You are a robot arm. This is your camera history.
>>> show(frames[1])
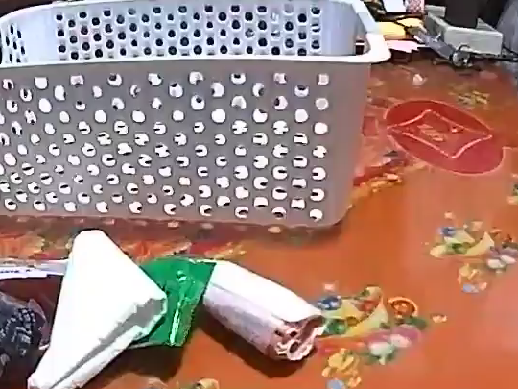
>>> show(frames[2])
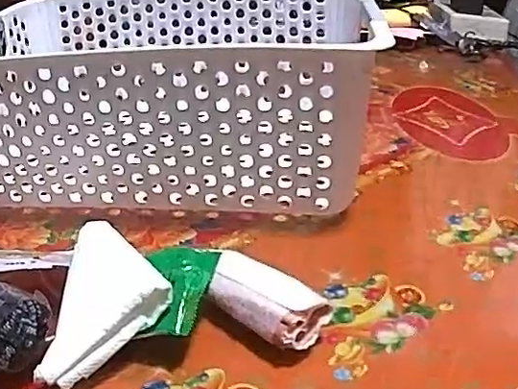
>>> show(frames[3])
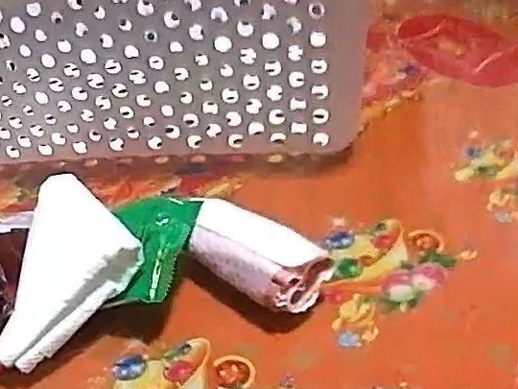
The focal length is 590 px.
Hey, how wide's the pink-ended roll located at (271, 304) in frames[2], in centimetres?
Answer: 3 centimeters.
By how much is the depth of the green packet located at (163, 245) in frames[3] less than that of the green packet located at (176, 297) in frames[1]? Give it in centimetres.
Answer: 5 centimeters.
